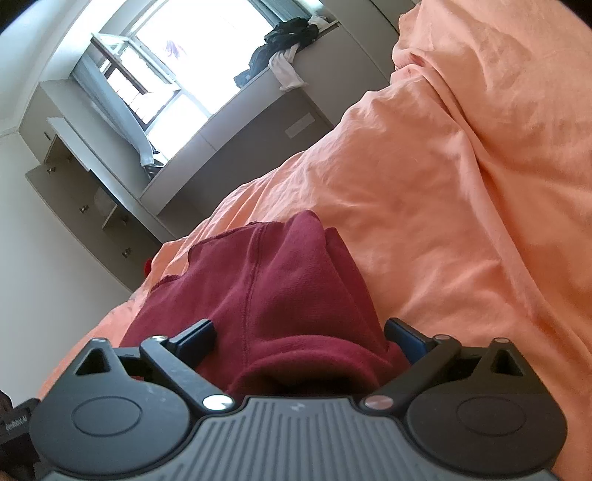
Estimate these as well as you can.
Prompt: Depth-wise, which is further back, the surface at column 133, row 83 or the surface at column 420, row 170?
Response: surface at column 133, row 83

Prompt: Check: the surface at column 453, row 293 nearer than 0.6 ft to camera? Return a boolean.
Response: True

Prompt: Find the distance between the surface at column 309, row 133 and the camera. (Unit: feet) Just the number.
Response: 6.6

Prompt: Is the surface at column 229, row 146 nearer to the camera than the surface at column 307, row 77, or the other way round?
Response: surface at column 307, row 77

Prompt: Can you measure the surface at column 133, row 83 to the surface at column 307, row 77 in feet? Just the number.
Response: 4.0

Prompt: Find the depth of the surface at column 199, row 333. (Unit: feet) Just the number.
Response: 0.4

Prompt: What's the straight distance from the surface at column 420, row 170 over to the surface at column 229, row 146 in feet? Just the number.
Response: 6.8

